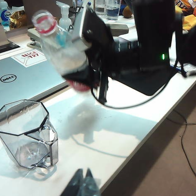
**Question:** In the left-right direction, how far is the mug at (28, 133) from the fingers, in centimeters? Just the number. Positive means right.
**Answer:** -9.6

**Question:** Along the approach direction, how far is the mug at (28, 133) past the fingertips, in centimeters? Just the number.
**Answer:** 14.7

